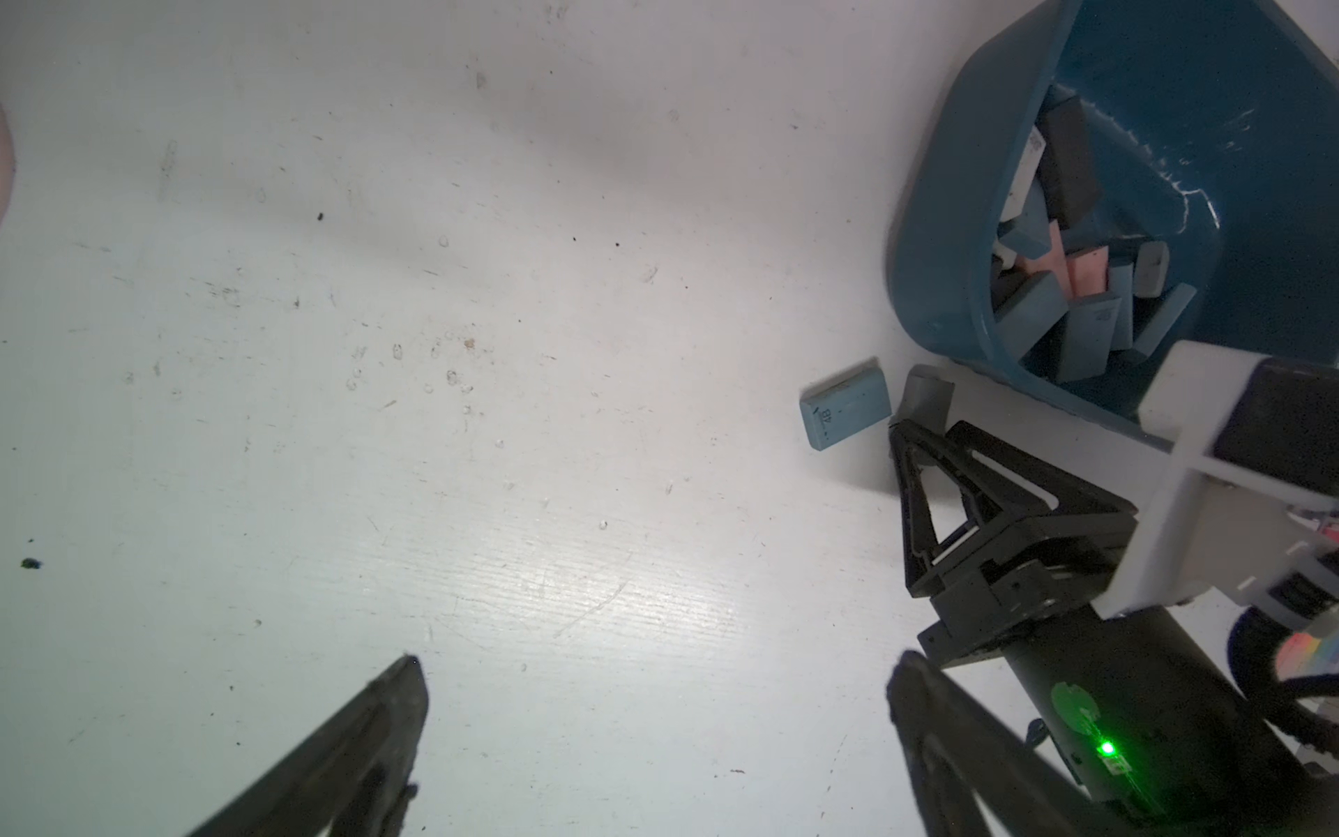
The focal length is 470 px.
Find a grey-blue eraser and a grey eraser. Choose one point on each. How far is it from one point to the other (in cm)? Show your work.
Grey-blue eraser: pixel (853, 405), depth ≈ 23.6 cm
Grey eraser: pixel (1090, 321), depth ≈ 24.8 cm
Gap across the image ≈ 13.7 cm
Depth gap = 24.8 - 23.6 = 1.2 cm
Straight-line distance = √(gap across the image² + depth gap²) = √(13.7² + 1.2²) = 13.8 cm
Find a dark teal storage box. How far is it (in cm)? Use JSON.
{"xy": [1206, 88], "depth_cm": 21.8}
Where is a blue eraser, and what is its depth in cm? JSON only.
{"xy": [1025, 234], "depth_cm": 21.9}
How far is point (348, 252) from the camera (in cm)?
17.8
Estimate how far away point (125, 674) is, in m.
0.186
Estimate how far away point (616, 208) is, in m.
0.199
